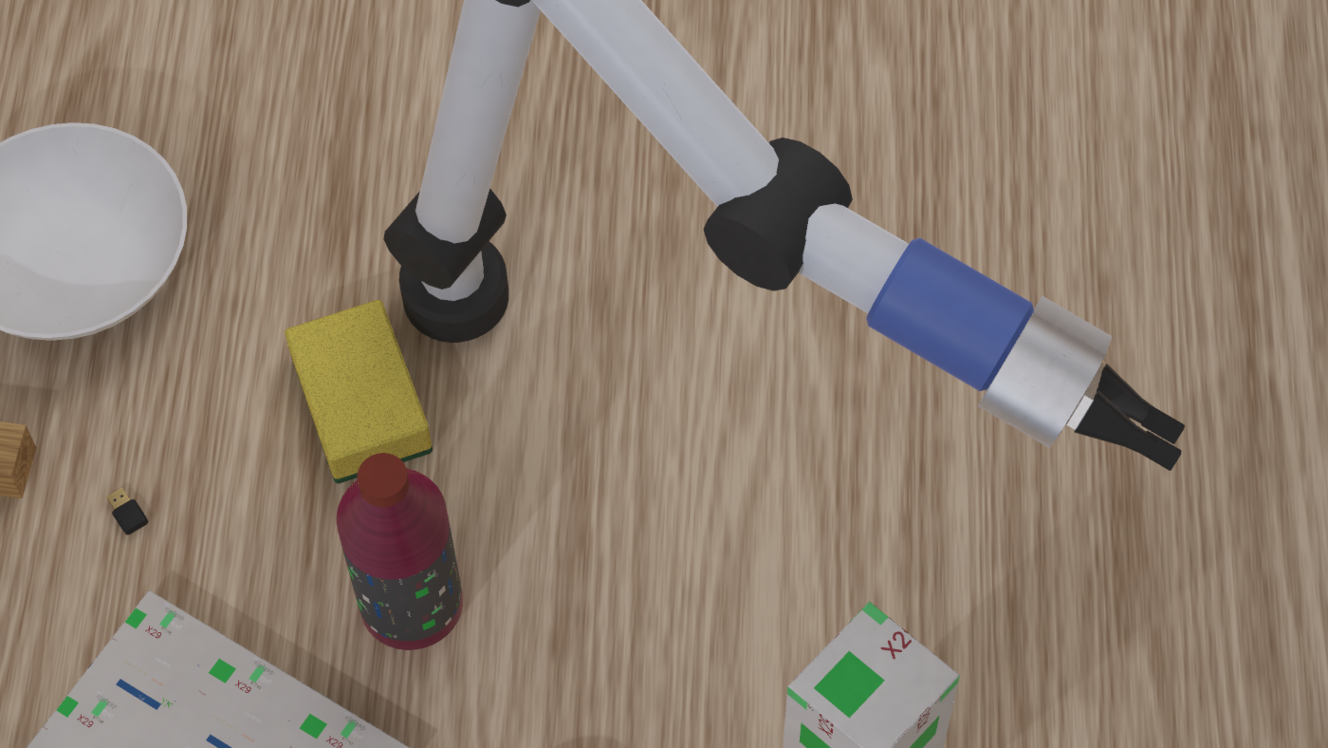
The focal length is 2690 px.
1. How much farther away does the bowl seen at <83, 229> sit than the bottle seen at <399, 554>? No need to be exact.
~27 centimeters
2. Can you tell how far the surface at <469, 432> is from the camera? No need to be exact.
~183 centimeters
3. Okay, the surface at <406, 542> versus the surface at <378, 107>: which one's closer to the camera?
the surface at <406, 542>
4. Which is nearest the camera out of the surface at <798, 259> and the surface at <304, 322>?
the surface at <798, 259>
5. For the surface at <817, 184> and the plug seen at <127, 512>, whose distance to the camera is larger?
the plug seen at <127, 512>
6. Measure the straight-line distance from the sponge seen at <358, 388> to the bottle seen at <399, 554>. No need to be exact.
~20 centimeters
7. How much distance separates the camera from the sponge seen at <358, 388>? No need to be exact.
~180 centimeters
